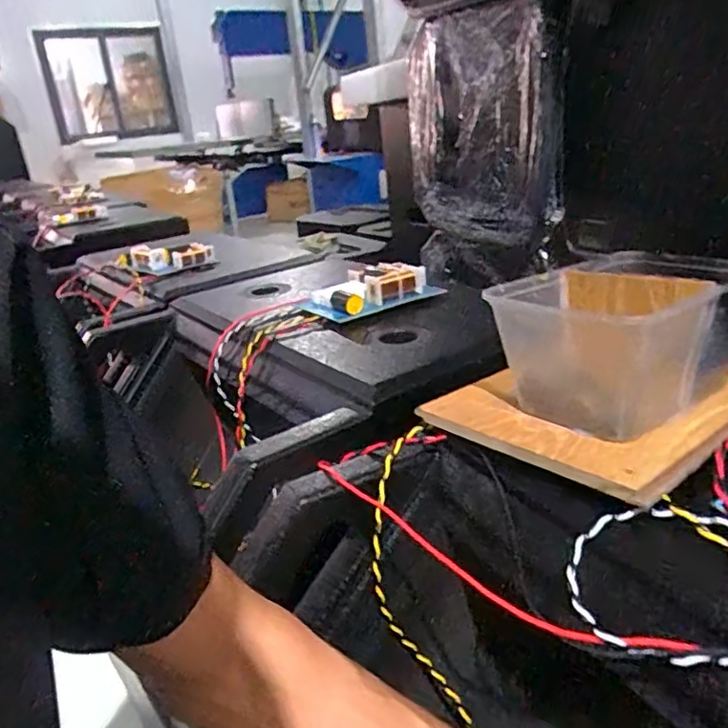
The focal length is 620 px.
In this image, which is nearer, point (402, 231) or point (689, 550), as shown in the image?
point (689, 550)

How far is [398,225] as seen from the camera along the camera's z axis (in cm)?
169.6

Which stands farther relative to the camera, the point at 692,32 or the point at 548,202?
the point at 548,202

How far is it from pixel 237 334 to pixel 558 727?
1.584 ft

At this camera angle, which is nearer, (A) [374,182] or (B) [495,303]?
(B) [495,303]

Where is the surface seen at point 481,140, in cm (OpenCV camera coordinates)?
(18.8, -35.5, 99.1)

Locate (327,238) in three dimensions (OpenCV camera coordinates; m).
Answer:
(-0.104, -0.354, 1.750)

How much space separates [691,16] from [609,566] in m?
0.68

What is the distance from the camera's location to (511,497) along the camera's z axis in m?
0.39

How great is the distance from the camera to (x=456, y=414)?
0.43 m

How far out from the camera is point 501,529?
0.39 m

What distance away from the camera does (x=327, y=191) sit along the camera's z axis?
2.61m

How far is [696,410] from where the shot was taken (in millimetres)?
402

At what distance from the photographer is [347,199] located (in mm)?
2514

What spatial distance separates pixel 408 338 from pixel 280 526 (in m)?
0.26

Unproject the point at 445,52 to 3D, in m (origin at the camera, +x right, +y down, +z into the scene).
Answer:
(0.133, -0.509, 1.015)

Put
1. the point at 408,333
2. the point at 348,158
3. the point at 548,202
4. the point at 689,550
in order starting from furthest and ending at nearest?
the point at 348,158
the point at 548,202
the point at 408,333
the point at 689,550

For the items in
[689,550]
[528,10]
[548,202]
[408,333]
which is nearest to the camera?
[689,550]

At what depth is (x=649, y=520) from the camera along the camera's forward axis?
32.7 centimetres

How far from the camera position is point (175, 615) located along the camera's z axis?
1.023 ft

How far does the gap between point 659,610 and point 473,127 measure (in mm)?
860

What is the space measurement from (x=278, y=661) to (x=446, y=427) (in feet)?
0.58
